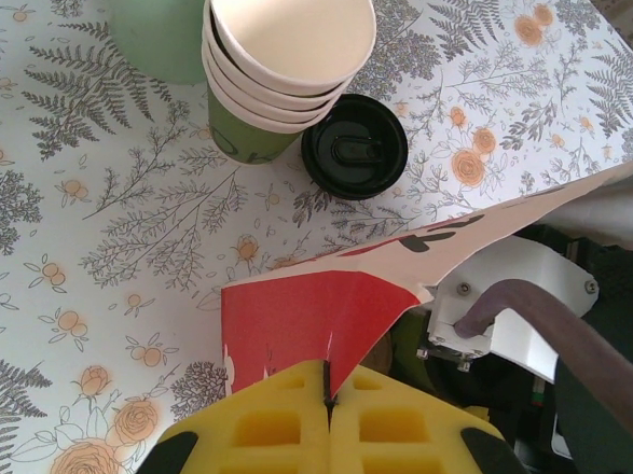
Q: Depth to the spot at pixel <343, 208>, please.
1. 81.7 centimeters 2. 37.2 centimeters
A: 2.
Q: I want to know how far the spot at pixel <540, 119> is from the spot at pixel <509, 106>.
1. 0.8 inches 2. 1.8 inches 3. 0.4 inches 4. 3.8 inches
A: 2.
